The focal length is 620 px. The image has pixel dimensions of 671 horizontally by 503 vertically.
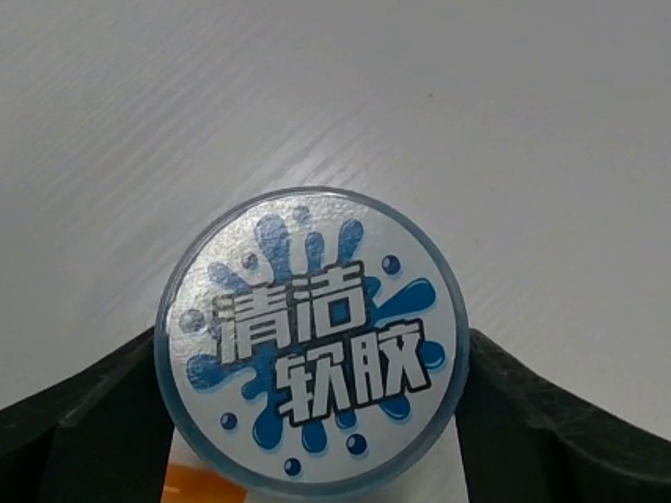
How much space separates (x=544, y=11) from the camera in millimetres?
217

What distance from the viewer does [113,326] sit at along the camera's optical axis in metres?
0.187

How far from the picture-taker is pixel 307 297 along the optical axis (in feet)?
0.397

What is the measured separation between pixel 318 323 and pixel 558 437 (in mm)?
53

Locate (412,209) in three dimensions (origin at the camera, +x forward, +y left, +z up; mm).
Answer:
(198, -25, 13)

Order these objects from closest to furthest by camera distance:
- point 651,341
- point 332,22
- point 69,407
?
point 69,407, point 651,341, point 332,22

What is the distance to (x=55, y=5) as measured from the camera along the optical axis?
0.692 ft

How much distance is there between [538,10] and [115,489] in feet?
0.662

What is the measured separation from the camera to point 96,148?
200 mm

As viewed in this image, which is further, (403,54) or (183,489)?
(403,54)

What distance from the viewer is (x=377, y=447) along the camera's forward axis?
11.4cm

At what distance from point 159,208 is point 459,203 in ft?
0.315

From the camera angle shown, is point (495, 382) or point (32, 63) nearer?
point (495, 382)

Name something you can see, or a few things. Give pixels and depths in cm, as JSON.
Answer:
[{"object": "worktop", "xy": [150, 76], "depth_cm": 20.6}, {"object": "disc", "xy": [313, 343], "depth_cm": 11.9}]

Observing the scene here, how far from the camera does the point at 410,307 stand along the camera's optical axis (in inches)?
4.75

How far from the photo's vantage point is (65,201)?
195 millimetres

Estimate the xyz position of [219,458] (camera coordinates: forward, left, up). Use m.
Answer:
(0.114, 0.022, -0.039)

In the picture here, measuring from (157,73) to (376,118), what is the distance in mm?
74
